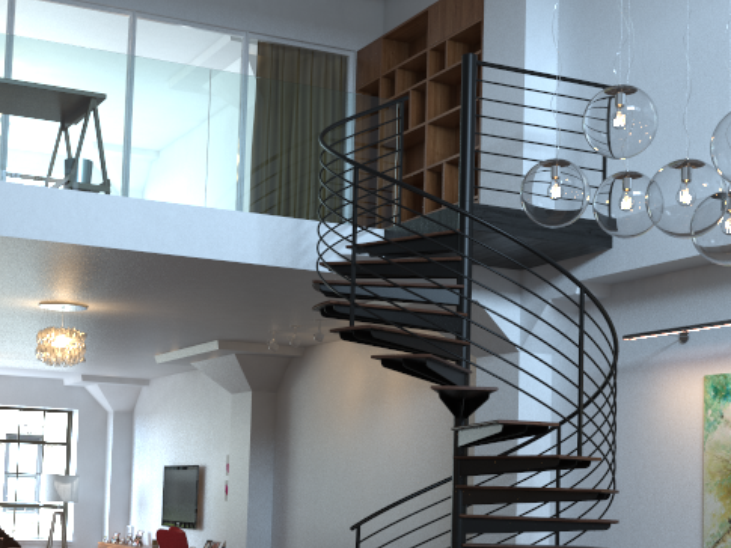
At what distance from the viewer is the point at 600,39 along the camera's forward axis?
34.0 feet

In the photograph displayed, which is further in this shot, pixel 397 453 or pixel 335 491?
pixel 335 491

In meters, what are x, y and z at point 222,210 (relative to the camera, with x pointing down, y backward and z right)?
(-0.44, -9.31, -1.00)

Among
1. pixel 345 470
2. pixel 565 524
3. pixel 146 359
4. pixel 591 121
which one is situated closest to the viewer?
pixel 591 121

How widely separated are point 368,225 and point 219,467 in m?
7.19

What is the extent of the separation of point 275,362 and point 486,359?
4.42 m

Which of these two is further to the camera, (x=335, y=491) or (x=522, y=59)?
(x=335, y=491)

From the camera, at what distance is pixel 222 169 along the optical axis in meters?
9.41

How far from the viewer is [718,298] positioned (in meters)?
8.91

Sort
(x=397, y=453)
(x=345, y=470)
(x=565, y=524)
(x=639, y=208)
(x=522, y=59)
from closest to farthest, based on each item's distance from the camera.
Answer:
1. (x=639, y=208)
2. (x=565, y=524)
3. (x=522, y=59)
4. (x=397, y=453)
5. (x=345, y=470)

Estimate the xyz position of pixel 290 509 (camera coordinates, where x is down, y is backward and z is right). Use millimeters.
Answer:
(2558, -14353, -815)

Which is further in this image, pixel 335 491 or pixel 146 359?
pixel 146 359

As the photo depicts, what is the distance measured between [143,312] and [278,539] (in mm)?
3784

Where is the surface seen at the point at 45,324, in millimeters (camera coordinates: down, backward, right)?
(494, -13035, -3161)

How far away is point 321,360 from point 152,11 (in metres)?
3.99

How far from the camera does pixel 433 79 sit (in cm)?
1201

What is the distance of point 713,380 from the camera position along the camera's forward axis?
8.84 meters

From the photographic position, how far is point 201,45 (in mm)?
12688

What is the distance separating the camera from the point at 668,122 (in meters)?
9.56

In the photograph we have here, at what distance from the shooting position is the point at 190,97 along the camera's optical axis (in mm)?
9372

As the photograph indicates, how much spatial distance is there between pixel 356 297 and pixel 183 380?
911cm

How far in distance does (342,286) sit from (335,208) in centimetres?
114

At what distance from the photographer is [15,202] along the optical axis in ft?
28.3
